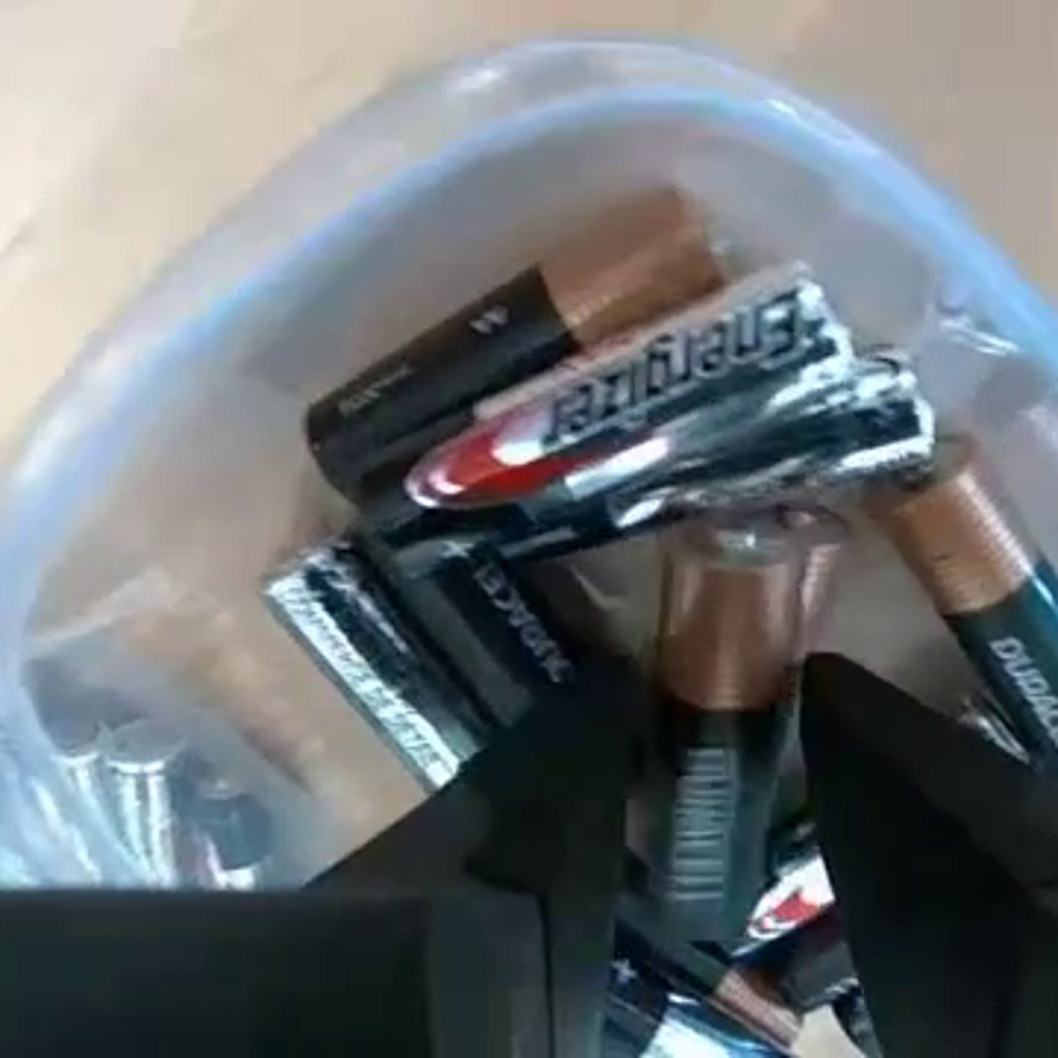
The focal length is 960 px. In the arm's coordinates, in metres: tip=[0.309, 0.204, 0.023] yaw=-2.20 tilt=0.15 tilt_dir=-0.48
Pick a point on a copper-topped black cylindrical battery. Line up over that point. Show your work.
Copper-topped black cylindrical battery: pixel (985, 574)
Going straight down, the gripper lands at: (723, 702)
Error right in the picture ≈ 0.028 m
Error up in the picture ≈ 0.016 m
Picture right, in the arm's axes = (cos(yaw), sin(yaw)) = (cos(-2.20), sin(-2.20)) = (-0.589, -0.808)
Picture up, in the arm's axes = (-sin(yaw), cos(yaw)) = (0.808, -0.589)
Move = error right × picture right + error up × picture up = 0.028 × (-0.589, -0.808) + 0.016 × (0.808, -0.589) = (-0.004, -0.032) m
New position = tip + move = (0.309, 0.204) + (-0.004, -0.032) = (0.305, 0.172) m
Distance to move = √((-0.004)² + (-0.032)²) = 0.032 m
Lined up already (within 0.02 m)? 0.032 ≥ 0.02, so no
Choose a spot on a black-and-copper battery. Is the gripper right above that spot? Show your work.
Black-and-copper battery: pixel (730, 642)
Going straight down, the gripper lands at: (723, 702)
Error right in the picture ≈ 0.000 m
Error up in the picture ≈ 0.009 m
Picture right, in the arm's axes = (cos(yaw), sin(yaw)) = (cos(-2.20), sin(-2.20)) = (-0.589, -0.808)
Picture up, in the arm's axes = (-sin(yaw), cos(yaw)) = (0.808, -0.589)
Move = error right × picture right + error up × picture up = 0.000 × (-0.589, -0.808) + 0.009 × (0.808, -0.589) = (0.007, -0.005) m
New position = tip + move = (0.309, 0.204) + (0.007, -0.005) = (0.316, 0.199) m
Distance to move = √(0.007² + (-0.005)²) = 0.009 m
Lined up (within 0.02 m)? 0.009 < 0.02, so yes
